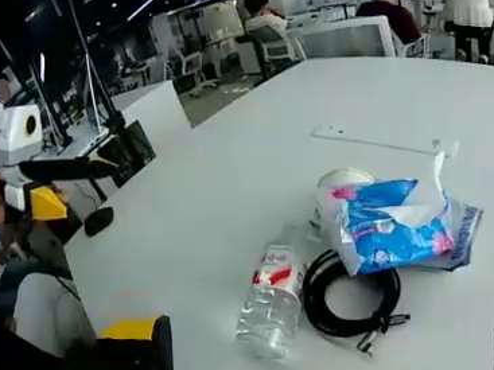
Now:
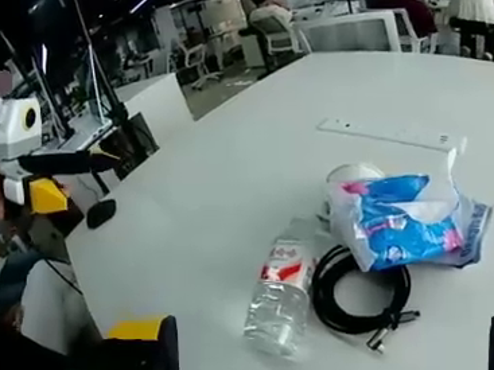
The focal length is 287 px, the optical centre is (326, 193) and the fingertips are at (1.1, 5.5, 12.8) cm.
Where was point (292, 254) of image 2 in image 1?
[282, 259]
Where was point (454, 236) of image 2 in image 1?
[444, 239]
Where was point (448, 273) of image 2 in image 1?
[439, 276]
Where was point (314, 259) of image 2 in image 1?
[304, 264]
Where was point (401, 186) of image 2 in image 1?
[390, 190]
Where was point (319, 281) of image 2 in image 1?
[310, 286]
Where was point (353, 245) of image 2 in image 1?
[340, 250]
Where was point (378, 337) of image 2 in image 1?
[368, 339]
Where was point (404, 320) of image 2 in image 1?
[394, 323]
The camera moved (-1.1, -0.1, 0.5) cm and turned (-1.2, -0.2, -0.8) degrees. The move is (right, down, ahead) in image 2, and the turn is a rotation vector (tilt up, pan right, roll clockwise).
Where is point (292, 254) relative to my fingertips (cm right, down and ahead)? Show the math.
Same point in image 1: (282, 259)
Lens distortion: small
Without the rotation = (282, 259) rotated by (1.2, 0.2, 0.8) degrees = (282, 252)
Disparity in x = 282 - 292 = -10 px
Pixels from centre = 282 - 326 = -44 px
Depth = (focal length * move right - pixels from centre * move ahead) / disparity = (287 * (-1.1) - (-44) * 0.5) / (-10) = (-315.7 - (-22)) / (-10) = -293.7 / (-10) = 29.4 cm
Right of the camera = (x - centre x) * depth / focal length = (292 - 326) * 29.4 / 287 = -3.5 cm
Down from the camera = (y - centre y) * depth / focal length = (254 - 193) * 29.4 / 287 = 6.2 cm
Offset = (right, down, depth) - fingertips = (-3.5, 6.2, 29.4) - (1.1, 5.5, 12.8) = (-4.6, 0.7, 16.6) cm
Between the fingers? no
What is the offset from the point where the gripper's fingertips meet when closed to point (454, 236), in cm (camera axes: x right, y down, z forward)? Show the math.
Same point in image 1: (444, 239)
Lens distortion: too large to triangulate
Estimated depth ≈ 30.4 cm
Right of the camera ≈ 14.6 cm
Down from the camera ≈ 4.9 cm
Offset = (right, down, depth) - fingertips = (14.6, 4.9, 30.4) - (1.1, 5.5, 12.8) = (13.5, -0.6, 17.6) cm
Between the fingers? no
